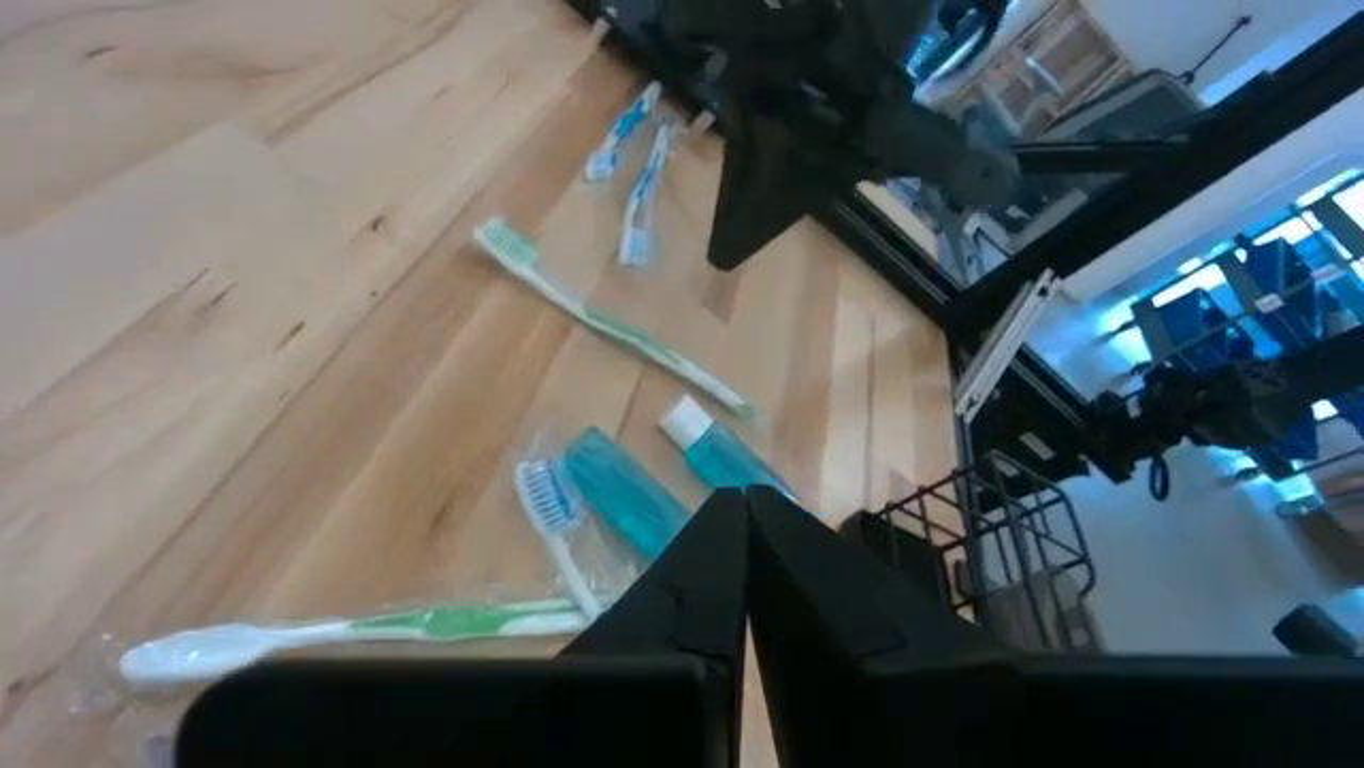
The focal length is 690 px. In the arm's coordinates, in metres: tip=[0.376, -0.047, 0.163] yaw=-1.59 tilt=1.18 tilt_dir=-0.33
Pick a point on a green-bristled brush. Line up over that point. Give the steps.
Green-bristled brush: at (197, 653)
Spot straight below the gripper: (386, 748)
Gap right in the image ≈ -0.060 m
Gap up in the image ≈ 0.013 m
Image right, in the arm's axes = (cos(yaw), sin(yaw)) = (cos(-1.59), sin(-1.59)) = (-0.019, -1.000)
Image up, in the arm's axes = (-sin(yaw), cos(yaw)) = (1.000, -0.019)
Move = gap right · image right + gap up · image up = -0.060 · (-0.019, -1.000) + 0.013 · (1.000, -0.019) = (0.014, 0.060) m
Target = tip + move = (0.376, -0.047) + (0.014, 0.060) = (0.390, 0.013) m
Distance to move = √(0.014² + 0.060²) = 0.062 m
Lined up to begin with (within 0.02 m)? 0.062 ≥ 0.02, so no
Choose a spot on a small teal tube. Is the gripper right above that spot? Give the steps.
Small teal tube: at (727, 466)
Spot straight below the gripper: (386, 748)
Gap right in the image ≈ 0.130 m
Gap up in the image ≈ 0.153 m
Image right, in the arm's axes = (cos(yaw), sin(yaw)) = (cos(-1.59), sin(-1.59)) = (-0.019, -1.000)
Image up, in the arm's axes = (-sin(yaw), cos(yaw)) = (1.000, -0.019)
Move = gap right · image right + gap up · image up = 0.130 · (-0.019, -1.000) + 0.153 · (1.000, -0.019) = (0.151, -0.133) m
Target = tip + move = (0.376, -0.047) + (0.151, -0.133) = (0.527, -0.180) m
Distance to move = √(0.151² + (-0.133)²) = 0.201 m
Lined up (within 0.02 m)? 0.201 ≥ 0.02, so no
